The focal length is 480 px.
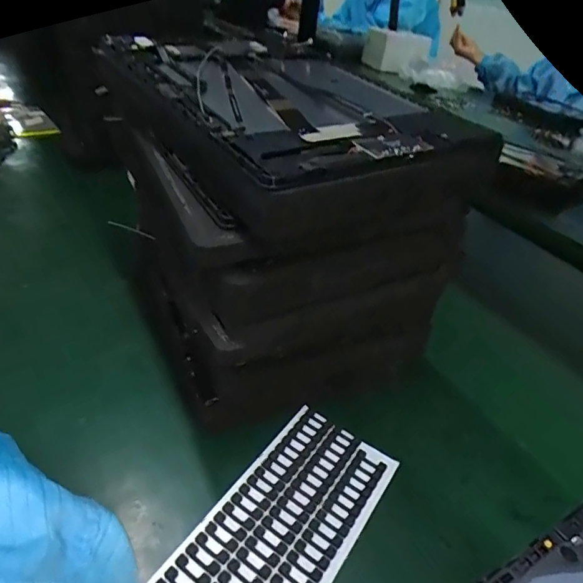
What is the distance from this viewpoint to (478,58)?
1.565m

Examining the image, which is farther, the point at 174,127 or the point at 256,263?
the point at 174,127

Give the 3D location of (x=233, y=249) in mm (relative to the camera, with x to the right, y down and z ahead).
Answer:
(-27, -19, 224)

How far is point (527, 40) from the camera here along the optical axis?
1565 mm

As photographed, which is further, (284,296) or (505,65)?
(505,65)

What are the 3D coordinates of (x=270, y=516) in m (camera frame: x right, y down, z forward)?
(-0.011, 0.121, 0.259)

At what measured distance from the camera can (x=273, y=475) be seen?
28.2 centimetres

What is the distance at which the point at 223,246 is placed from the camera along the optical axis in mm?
221

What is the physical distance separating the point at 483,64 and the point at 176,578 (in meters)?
1.673

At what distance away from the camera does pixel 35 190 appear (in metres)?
0.629

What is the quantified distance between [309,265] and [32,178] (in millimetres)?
520

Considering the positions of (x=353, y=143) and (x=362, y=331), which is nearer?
(x=353, y=143)

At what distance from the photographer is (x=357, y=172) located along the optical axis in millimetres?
216

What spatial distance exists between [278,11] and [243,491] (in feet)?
6.460

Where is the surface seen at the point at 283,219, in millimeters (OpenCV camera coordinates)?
(-3, -30, 204)

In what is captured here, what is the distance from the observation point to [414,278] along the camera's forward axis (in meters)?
0.285

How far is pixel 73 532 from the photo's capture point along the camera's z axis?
0.172 m

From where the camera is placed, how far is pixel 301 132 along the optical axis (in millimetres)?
239

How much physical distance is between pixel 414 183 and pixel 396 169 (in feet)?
0.061

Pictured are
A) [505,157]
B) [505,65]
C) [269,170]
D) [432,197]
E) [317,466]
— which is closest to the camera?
[269,170]

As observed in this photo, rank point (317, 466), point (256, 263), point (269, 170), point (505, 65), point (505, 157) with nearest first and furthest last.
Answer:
1. point (269, 170)
2. point (256, 263)
3. point (317, 466)
4. point (505, 157)
5. point (505, 65)

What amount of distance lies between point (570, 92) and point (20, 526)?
1.491 meters
